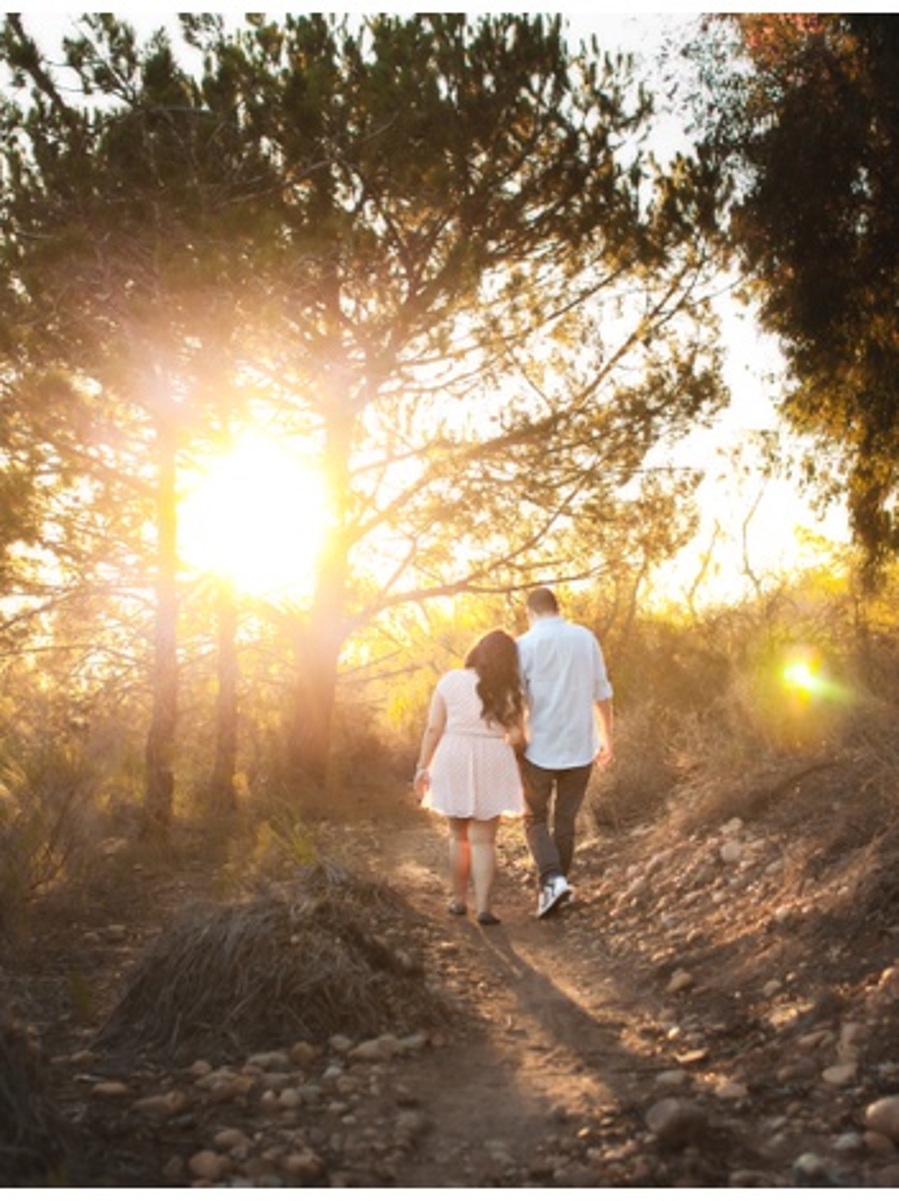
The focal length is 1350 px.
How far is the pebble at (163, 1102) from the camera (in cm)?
476.2
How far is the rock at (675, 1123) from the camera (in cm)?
446.1
